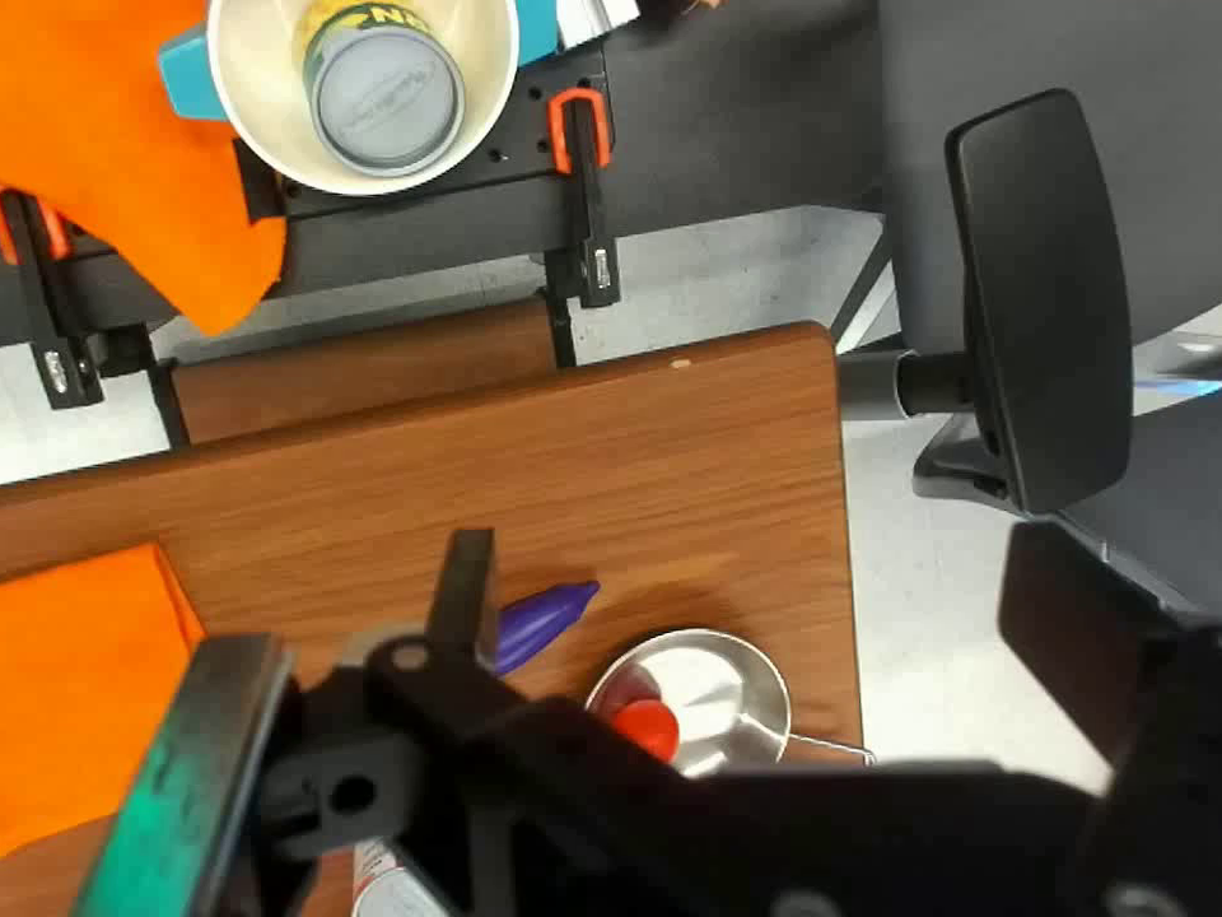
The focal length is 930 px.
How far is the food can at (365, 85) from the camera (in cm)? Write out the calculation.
Real size ~ 6.5 cm
Edge pixels: (309, 101), (454, 60)
Apparent size = sqrt((454 - 309)**2 + (101 - 60)**2) = 151 px
Depth = focal length * real size / apparent size = 930 * 6.5 / 151 = 40.0 cm
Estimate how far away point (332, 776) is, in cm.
11.0
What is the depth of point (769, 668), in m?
0.579
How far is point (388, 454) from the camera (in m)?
0.512
